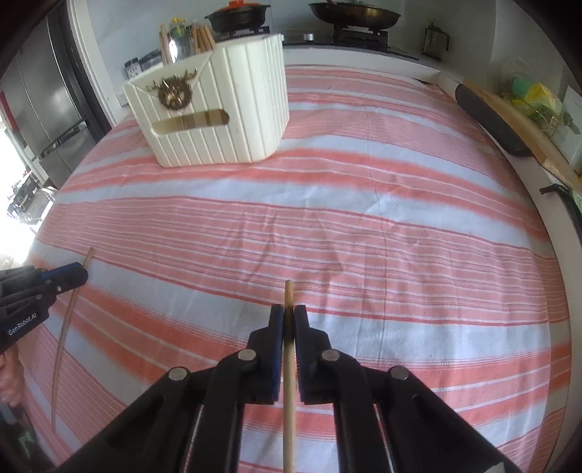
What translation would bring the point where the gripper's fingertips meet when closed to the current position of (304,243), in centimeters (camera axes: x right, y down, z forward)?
(1.1, -4.2, 3.2)

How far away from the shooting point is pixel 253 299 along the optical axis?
14.3cm

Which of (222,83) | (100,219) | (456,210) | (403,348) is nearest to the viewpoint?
(403,348)

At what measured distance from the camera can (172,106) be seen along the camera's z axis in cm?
15.6

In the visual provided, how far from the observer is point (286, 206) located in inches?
7.07

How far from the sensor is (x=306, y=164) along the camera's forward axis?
0.20 metres

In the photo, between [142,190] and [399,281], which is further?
[142,190]

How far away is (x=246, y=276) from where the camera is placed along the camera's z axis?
15.2 cm

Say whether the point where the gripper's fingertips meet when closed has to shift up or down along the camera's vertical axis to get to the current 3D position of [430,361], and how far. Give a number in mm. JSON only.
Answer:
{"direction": "down", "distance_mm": 34}

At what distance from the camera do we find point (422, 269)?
142mm

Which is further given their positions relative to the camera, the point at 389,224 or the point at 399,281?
the point at 389,224

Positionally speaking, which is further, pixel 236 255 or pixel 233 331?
pixel 236 255

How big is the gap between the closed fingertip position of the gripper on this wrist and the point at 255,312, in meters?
0.02

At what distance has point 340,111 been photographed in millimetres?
259

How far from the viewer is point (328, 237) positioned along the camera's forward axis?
0.531ft

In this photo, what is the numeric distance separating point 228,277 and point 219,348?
0.05 m

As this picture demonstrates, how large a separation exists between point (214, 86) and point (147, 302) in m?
0.18

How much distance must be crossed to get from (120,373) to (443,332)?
236 millimetres

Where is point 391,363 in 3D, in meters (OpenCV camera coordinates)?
(0.063, 0.068, 0.113)

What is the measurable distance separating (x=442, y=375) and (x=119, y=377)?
23.0 cm

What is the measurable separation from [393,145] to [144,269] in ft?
0.92

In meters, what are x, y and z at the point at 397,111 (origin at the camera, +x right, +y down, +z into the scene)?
(0.166, -0.213, 0.260)

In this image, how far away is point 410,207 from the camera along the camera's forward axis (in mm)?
170

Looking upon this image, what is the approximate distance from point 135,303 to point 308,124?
0.875 feet

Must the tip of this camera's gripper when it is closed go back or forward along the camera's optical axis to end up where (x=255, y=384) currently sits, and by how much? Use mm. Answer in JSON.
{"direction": "back", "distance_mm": 63}

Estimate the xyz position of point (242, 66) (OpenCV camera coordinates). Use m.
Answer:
(-0.035, -0.144, 0.128)

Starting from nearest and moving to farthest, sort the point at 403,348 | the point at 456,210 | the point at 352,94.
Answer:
the point at 403,348, the point at 456,210, the point at 352,94
